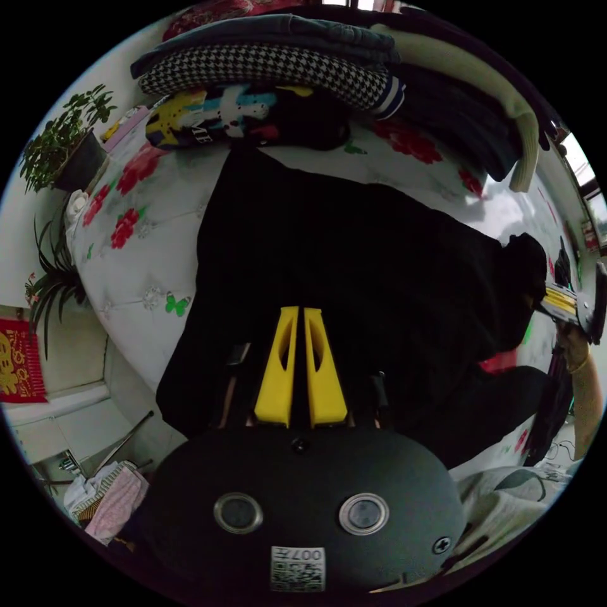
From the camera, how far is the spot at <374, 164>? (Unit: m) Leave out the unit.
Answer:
0.215
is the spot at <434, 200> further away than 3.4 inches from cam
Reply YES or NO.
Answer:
YES
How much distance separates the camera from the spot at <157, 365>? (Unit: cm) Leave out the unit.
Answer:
18.7
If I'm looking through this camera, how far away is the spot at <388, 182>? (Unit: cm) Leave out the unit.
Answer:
21.2
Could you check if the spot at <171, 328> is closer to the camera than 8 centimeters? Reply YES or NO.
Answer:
NO
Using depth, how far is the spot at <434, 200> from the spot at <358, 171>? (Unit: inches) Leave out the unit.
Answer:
5.2
